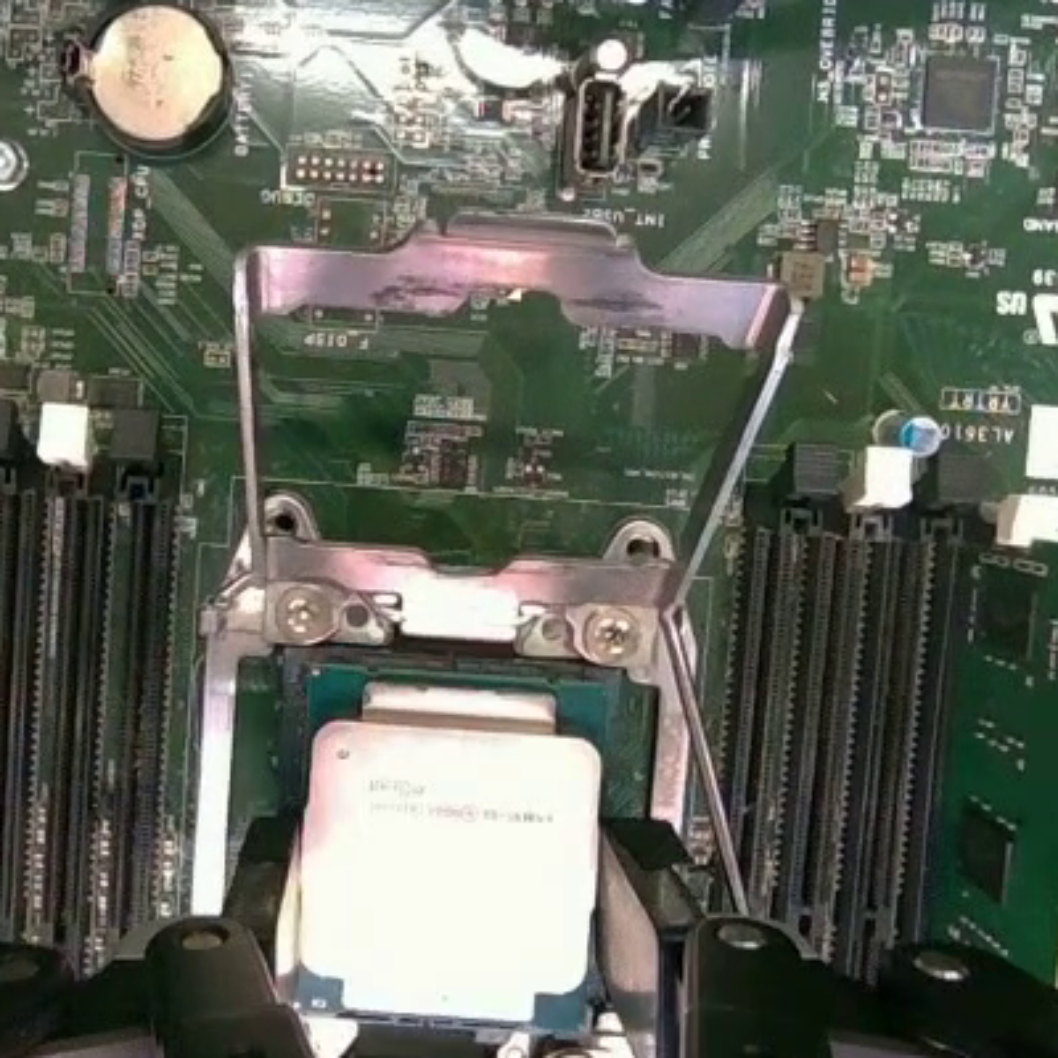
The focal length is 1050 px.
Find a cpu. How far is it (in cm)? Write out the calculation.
Position in the image: (450, 863)
Edge pixels: (430, 1018), (454, 728)
Size in the image = sqrt((454 - 430)^2 + (1018 - 728)^2) = 291 px
Actual size ≈ 4.5 cm
Distance = focal length * actual size / size in the image = 1050 * 4.5 / 291 = 16.2 cm
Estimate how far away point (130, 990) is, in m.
0.098
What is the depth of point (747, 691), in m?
0.164
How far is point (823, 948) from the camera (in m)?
0.165
